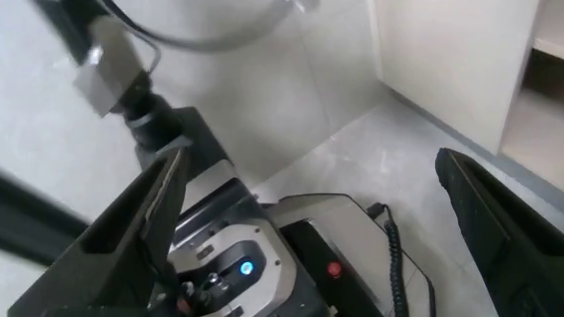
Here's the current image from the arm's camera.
**Estimate the distance from the camera to the spot at pixel column 361, row 189. (Unit: centimetres)**
94.8 centimeters.

**Point to the floor, then give the depth in centimetres.**
column 372, row 156, 99.1 centimeters

**How far is the spot at pixel column 235, row 48 from me, looking through this camera in centimetres?**
79.0 centimeters.

